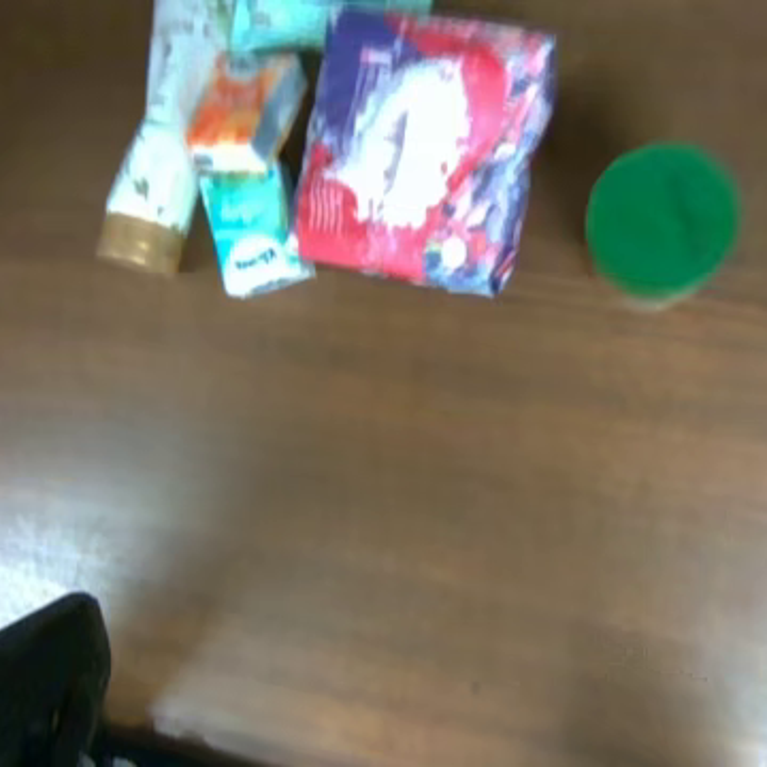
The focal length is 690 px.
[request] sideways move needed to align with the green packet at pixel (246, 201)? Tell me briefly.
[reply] 0.121m left, approximately.
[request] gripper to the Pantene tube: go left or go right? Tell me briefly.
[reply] From what I can see, left.
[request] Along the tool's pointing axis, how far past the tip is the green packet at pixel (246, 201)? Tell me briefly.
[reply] Roughly 0.346m.
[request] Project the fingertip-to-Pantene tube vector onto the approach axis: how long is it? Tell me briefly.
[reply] Roughly 0.345m ahead of the tips.
